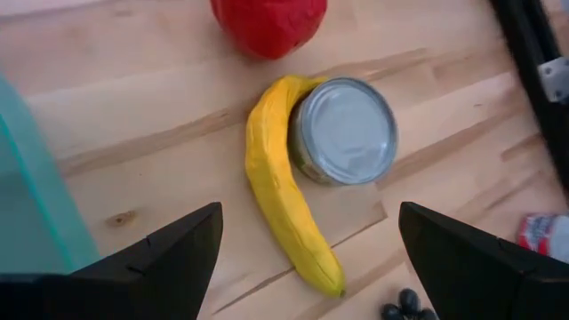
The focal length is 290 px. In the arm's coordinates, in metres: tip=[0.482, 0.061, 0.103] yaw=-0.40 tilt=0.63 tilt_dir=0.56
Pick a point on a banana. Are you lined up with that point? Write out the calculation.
Banana: at (279, 196)
Spot straight below the gripper: (241, 210)
Offset right in the picture: about 0.018 m
Offset up in the picture: about 0.009 m
Picture right, in the arm's axes = (cos(yaw), sin(yaw)) = (cos(-0.40), sin(-0.40)) = (0.921, -0.389)
Picture up, in the arm's axes = (-sin(yaw), cos(yaw)) = (0.389, 0.921)
Move = offset right * picture right + offset up * picture up = 0.018 * (0.921, -0.389) + 0.009 * (0.389, 0.921) = (0.020, 0.001) m
New position = tip + move = (0.482, 0.061) + (0.020, 0.001) = (0.502, 0.062) m
Length of the move = sqrt(0.020^2 + 0.001^2) = 0.02002 m
Lined up (within 0.02 m)? 0.02002 >= 0.02, so no
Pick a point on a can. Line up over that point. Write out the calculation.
Can: at (342, 127)
Spot straight below the gripper: (241, 210)
Offset right in the picture: about 0.071 m
Offset up in the picture: about 0.063 m
Picture right, in the arm's axes = (cos(yaw), sin(yaw)) = (cos(-0.40), sin(-0.40)) = (0.921, -0.389)
Picture up, in the arm's axes = (-sin(yaw), cos(yaw)) = (0.389, 0.921)
Move = offset right * picture right + offset up * picture up = 0.071 * (0.921, -0.389) + 0.063 * (0.389, 0.921) = (0.090, 0.030) m
New position = tip + move = (0.482, 0.061) + (0.090, 0.030) = (0.572, 0.091) m
Length of the move = sqrt(0.090^2 + 0.030^2) = 0.095 m
Already lined up (within 0.02 m)? 0.095 >= 0.02, so no
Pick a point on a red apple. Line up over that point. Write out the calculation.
Red apple: at (269, 26)
Spot straight below the gripper: (241, 210)
Offset right in the picture: about 0.001 m
Offset up in the picture: about 0.113 m
Picture right, in the arm's axes = (cos(yaw), sin(yaw)) = (cos(-0.40), sin(-0.40)) = (0.921, -0.389)
Picture up, in the arm's axes = (-sin(yaw), cos(yaw)) = (0.389, 0.921)
Move = offset right * picture right + offset up * picture up = 0.001 * (0.921, -0.389) + 0.113 * (0.389, 0.921) = (0.045, 0.104) m
New position = tip + move = (0.482, 0.061) + (0.045, 0.104) = (0.527, 0.165) m
Length of the move = sqrt(0.045^2 + 0.104^2) = 0.113 m
Already lined up (within 0.02 m)? 0.113 >= 0.02, so no
